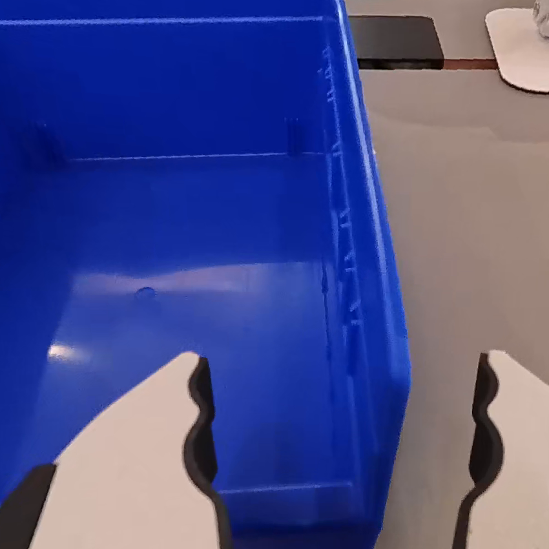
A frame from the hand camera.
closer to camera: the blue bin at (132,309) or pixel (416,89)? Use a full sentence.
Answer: Of the blue bin at (132,309) and pixel (416,89), the one in front from the camera's view is the blue bin at (132,309).
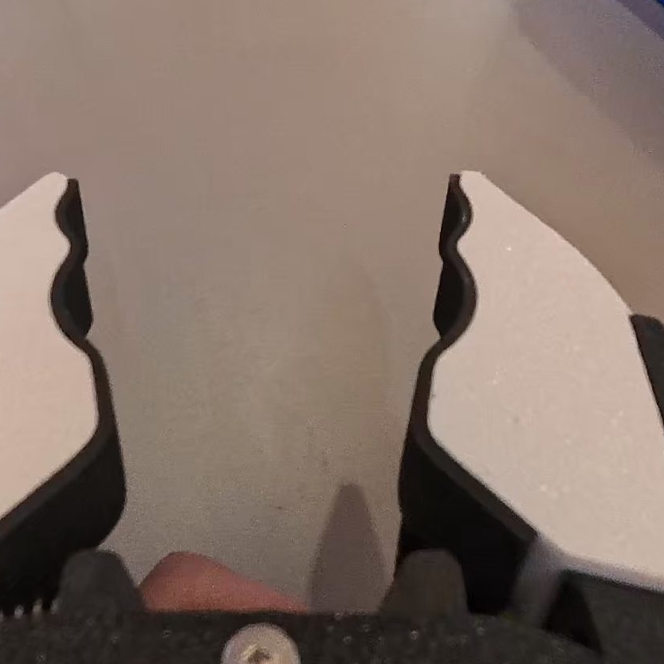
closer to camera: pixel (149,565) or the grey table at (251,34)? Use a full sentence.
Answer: Of pixel (149,565) and the grey table at (251,34), the one in front from the camera's view is pixel (149,565).
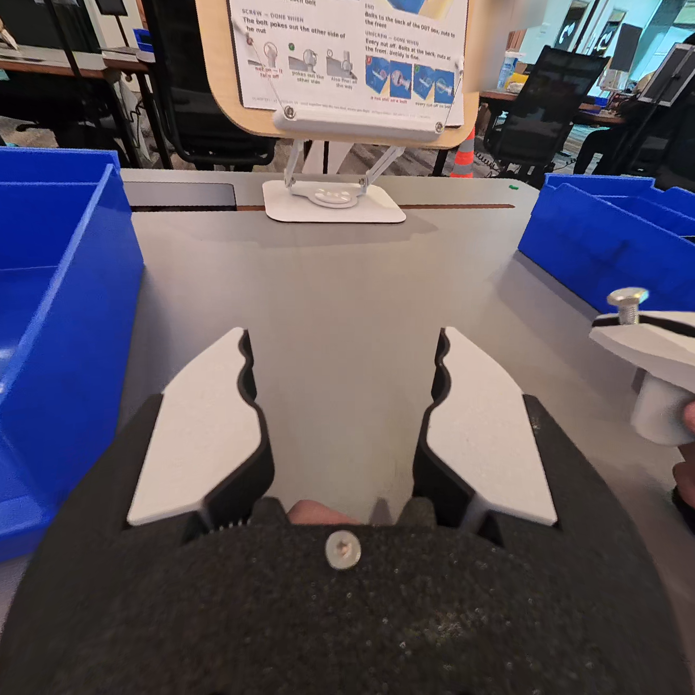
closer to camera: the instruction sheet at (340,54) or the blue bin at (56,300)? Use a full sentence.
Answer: Of the instruction sheet at (340,54) and the blue bin at (56,300), the one in front from the camera's view is the blue bin.
